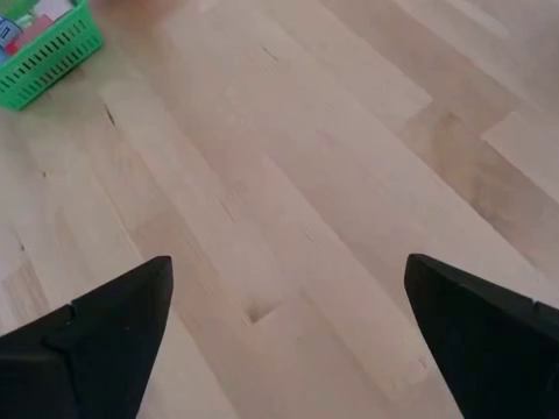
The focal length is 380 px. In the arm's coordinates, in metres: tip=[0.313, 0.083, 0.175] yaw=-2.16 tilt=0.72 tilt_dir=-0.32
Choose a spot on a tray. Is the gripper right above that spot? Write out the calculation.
Tray: at (21, 47)
Where the gripper would land: (331, 312)
Gap right in the image ≈ -0.286 m
Gap up in the image ≈ 0.257 m
Image right, in the arm's axes = (cos(yaw), sin(yaw)) = (cos(-2.16), sin(-2.16)) = (-0.556, -0.831)
Image up, in the arm's axes = (-sin(yaw), cos(yaw)) = (0.831, -0.556)
Move = gap right × image right + gap up × image up = -0.286 × (-0.556, -0.831) + 0.257 × (0.831, -0.556) = (0.373, 0.095) m
New position = tip + move = (0.313, 0.083) + (0.373, 0.095) = (0.686, 0.178) m
Length of the move = √(0.373² + 0.095²) = 0.385 m
Lined up (within 0.02 m)? 0.385 ≥ 0.02, so no
